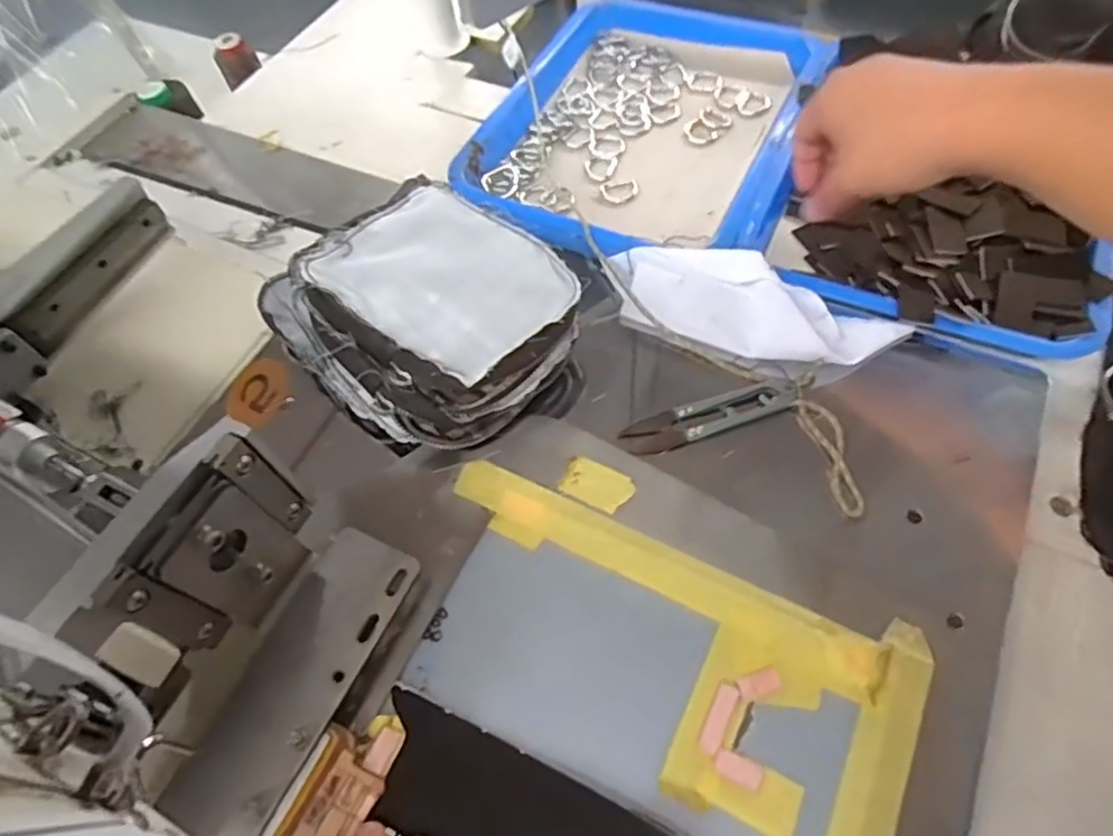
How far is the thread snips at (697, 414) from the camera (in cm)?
39.3
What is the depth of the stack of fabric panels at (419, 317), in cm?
41.4
